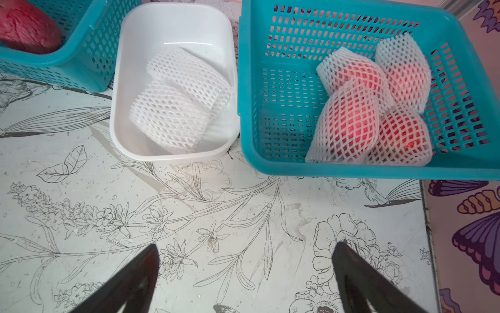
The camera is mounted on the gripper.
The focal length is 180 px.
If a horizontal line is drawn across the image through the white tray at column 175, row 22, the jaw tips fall below it.
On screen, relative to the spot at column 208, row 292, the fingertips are higher.
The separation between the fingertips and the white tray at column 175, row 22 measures 36.0 centimeters.
